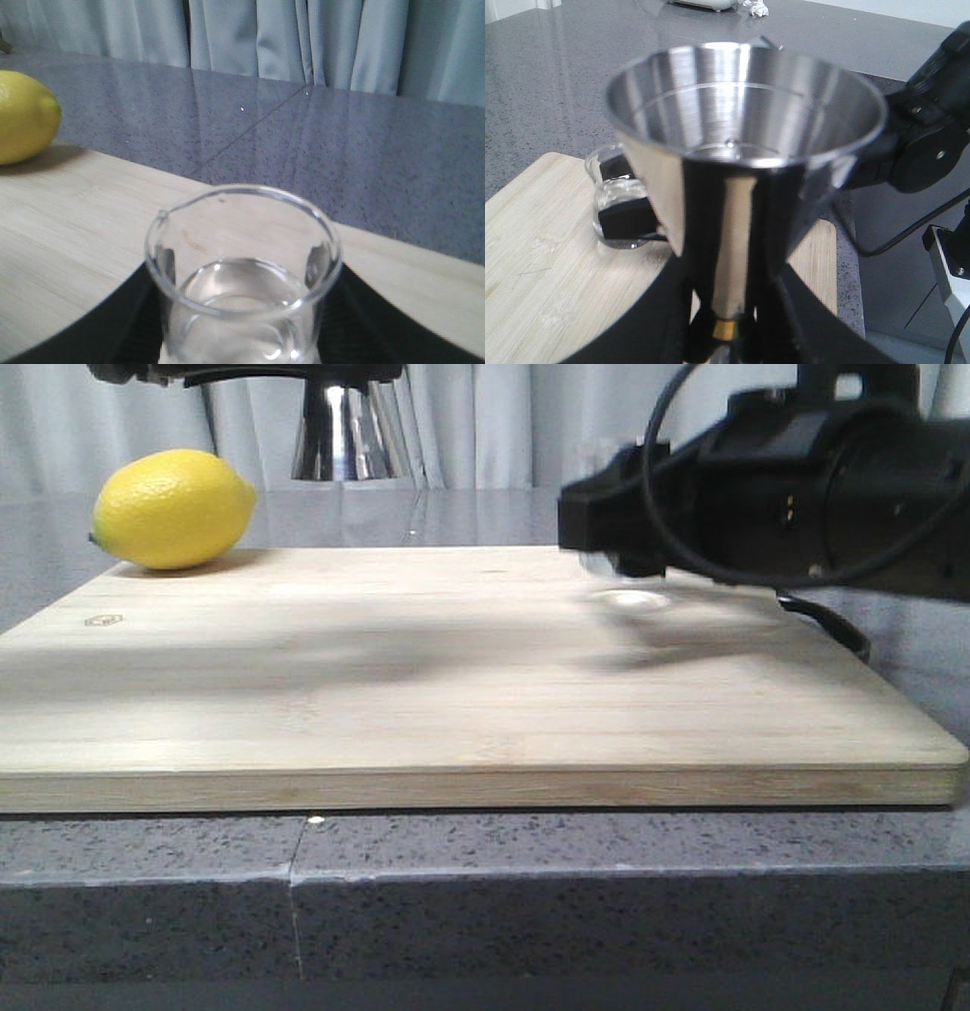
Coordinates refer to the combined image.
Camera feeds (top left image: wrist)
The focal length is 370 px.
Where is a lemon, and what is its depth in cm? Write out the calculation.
Pixel: (22, 117)
Edge pixels: (30, 76), (30, 157)
Apparent size = 157 - 76 = 81 px
True size: about 5.7 cm
Depth = focal length * true size / apparent size = 370 * 5.7 / 81 = 26.0 cm
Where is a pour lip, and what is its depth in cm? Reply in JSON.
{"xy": [163, 216], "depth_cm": 10.5}
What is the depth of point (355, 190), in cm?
28.3
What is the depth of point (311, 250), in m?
0.113
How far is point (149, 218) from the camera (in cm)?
22.1
